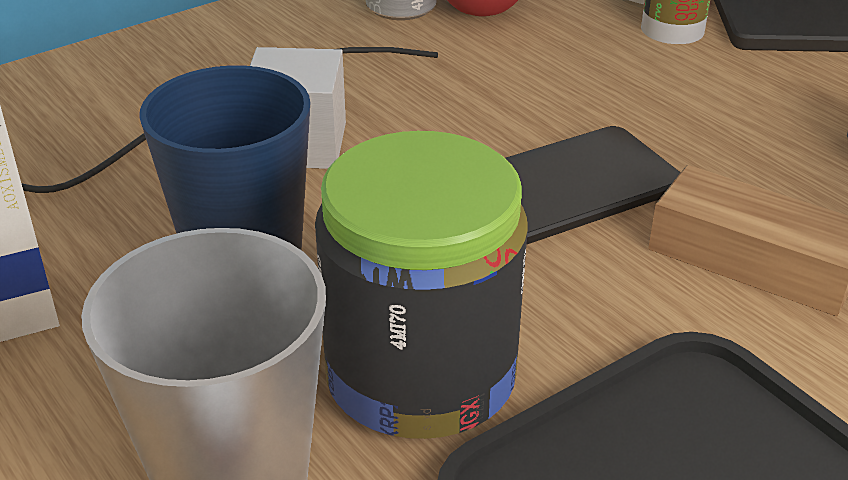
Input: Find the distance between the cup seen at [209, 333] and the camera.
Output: About 0.453 m
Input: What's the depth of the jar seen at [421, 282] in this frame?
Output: About 0.421 m
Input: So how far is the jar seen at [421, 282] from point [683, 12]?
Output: About 0.423 m
